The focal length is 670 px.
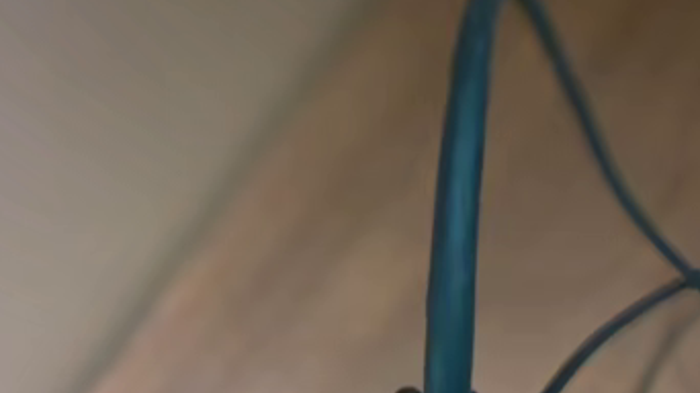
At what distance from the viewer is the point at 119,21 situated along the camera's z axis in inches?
17.88

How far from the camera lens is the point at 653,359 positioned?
1.278 feet

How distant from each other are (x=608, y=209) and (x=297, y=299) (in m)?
0.246

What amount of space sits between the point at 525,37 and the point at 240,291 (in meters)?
0.308

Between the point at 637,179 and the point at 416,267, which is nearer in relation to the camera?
the point at 637,179

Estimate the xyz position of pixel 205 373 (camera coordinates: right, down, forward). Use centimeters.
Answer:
(-11.2, 14.0, 55.0)

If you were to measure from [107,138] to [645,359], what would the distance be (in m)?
0.393

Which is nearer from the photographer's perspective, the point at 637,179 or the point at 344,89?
the point at 637,179

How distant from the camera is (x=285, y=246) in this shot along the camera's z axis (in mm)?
554

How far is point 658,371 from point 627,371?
1.8 cm

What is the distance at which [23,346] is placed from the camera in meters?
0.544

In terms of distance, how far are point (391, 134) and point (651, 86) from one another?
0.204 meters

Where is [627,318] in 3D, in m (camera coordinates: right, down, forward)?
(0.177, 0.078, 0.405)

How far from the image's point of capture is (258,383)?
0.523 meters

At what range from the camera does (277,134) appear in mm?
592

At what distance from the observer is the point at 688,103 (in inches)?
16.90

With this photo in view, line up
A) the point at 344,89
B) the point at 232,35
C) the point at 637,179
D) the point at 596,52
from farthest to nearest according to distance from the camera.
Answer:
the point at 344,89 > the point at 232,35 > the point at 596,52 > the point at 637,179

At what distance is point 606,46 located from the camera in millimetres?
473

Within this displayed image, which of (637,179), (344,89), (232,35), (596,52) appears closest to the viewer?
(637,179)

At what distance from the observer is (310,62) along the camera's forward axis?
1.911ft

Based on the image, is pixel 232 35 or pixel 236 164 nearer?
pixel 232 35

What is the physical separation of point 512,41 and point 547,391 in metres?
0.268

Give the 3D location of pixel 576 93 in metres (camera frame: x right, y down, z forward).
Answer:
(0.166, -0.076, 0.467)
